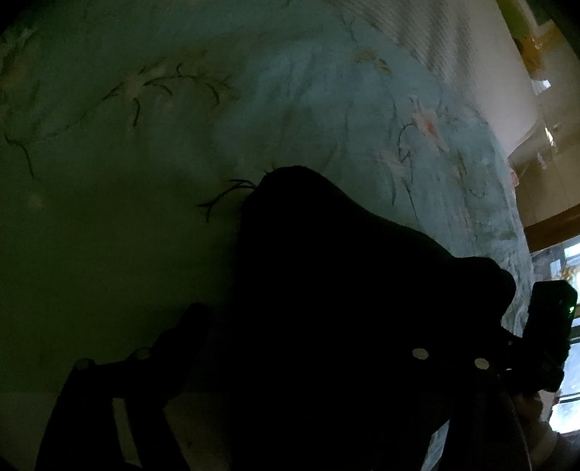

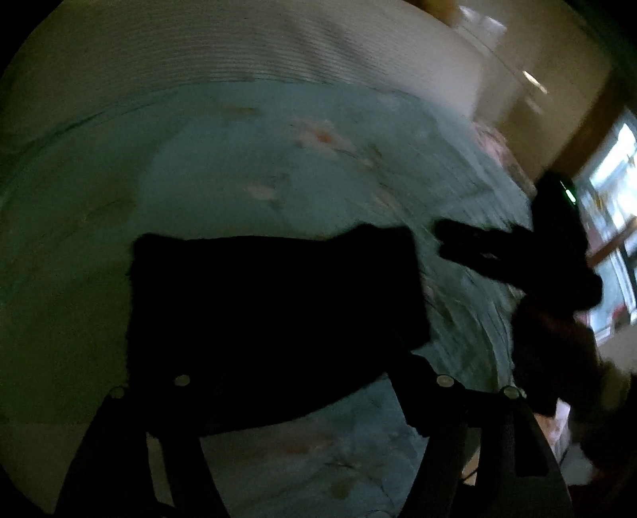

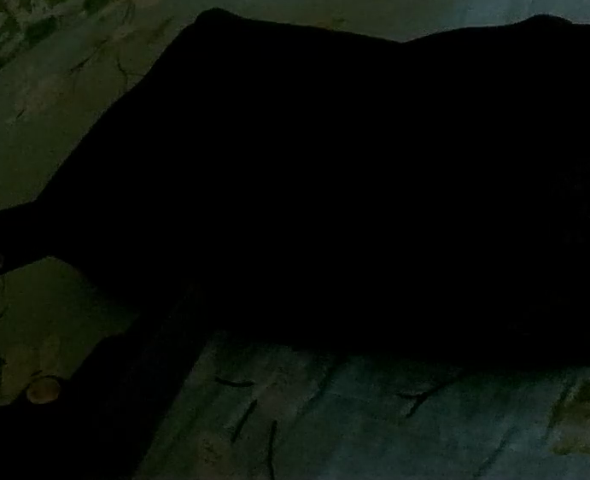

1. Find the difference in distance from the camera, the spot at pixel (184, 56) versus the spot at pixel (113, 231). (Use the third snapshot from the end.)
2.4 cm
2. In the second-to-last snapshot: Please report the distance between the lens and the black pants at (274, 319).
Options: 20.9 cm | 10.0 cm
20.9 cm
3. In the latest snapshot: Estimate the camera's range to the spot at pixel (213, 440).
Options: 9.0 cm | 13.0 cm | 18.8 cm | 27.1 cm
18.8 cm
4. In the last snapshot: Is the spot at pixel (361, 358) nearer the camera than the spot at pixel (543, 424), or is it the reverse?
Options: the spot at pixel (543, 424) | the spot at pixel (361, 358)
the spot at pixel (543, 424)
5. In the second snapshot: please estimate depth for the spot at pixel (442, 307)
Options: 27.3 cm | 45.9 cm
27.3 cm
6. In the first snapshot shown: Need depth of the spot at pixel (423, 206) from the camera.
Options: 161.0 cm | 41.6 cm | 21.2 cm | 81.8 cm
21.2 cm
